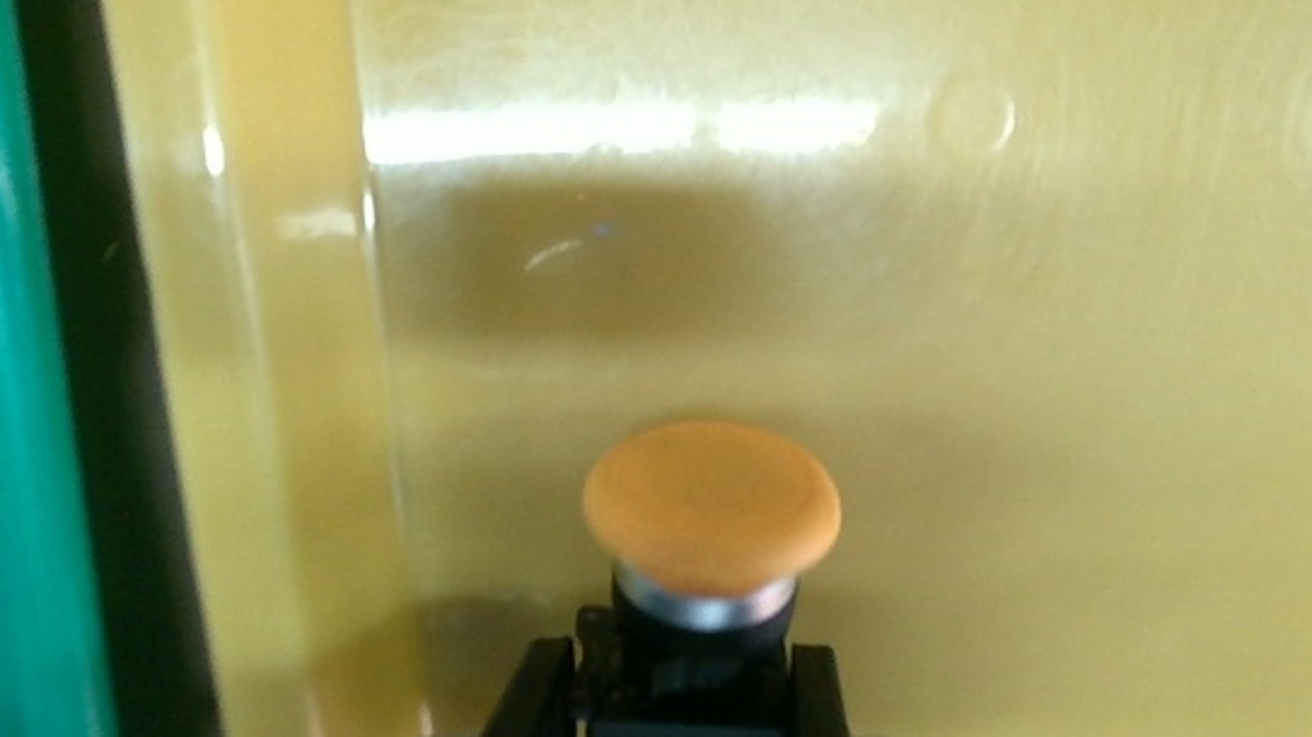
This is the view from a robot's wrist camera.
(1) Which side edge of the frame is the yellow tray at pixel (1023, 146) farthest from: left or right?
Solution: Left.
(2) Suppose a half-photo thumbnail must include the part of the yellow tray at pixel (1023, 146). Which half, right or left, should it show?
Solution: Right.
